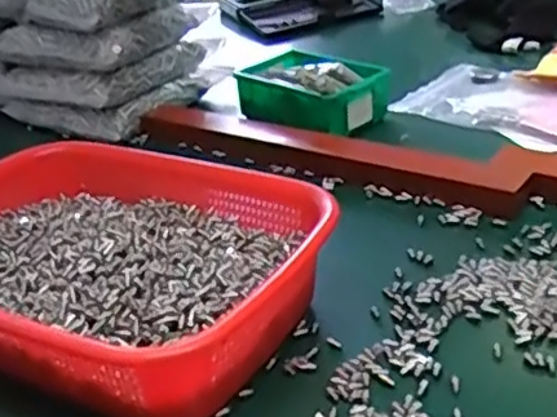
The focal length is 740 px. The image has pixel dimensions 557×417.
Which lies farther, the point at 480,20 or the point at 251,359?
the point at 480,20

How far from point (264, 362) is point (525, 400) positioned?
0.484ft

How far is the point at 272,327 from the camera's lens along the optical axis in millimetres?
431

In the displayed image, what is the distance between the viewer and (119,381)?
0.395m

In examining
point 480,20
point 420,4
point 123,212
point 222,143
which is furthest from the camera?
point 420,4

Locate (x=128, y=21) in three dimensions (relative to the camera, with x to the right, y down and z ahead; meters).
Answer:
(-0.157, -0.196, 0.768)

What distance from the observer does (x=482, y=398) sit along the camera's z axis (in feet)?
1.371

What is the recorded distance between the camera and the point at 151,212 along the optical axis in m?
0.548

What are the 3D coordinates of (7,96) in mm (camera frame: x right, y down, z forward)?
(-318, -132, 856)

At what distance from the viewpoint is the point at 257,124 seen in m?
0.804

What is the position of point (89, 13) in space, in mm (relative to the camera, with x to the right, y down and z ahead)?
(-187, -193, 724)

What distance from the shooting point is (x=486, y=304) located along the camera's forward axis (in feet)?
1.607

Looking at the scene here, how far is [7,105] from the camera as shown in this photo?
86.8 cm

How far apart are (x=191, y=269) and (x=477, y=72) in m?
0.523

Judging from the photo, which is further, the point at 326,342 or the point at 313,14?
the point at 313,14

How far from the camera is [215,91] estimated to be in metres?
0.889

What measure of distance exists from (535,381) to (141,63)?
1.746 ft

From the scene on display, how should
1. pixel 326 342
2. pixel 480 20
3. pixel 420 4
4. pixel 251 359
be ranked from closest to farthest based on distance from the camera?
1. pixel 251 359
2. pixel 326 342
3. pixel 480 20
4. pixel 420 4

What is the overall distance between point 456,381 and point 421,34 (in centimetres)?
76.5

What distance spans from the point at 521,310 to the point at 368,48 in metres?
0.710

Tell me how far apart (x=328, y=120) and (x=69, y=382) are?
0.387 m

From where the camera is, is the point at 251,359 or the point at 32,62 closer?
the point at 251,359

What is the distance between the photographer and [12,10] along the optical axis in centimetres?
80.8
